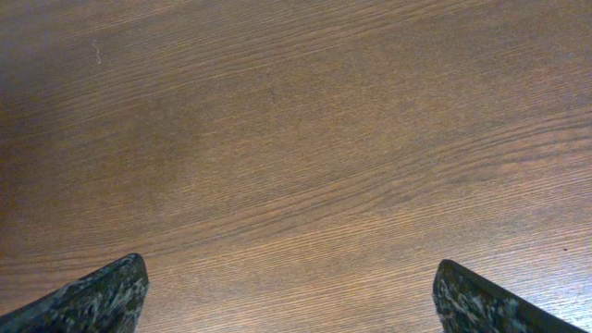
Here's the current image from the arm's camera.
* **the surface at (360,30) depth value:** 308mm
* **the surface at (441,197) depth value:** 270mm
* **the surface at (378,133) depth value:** 287mm
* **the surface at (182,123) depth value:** 315mm
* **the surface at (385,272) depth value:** 266mm
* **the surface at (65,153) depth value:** 328mm
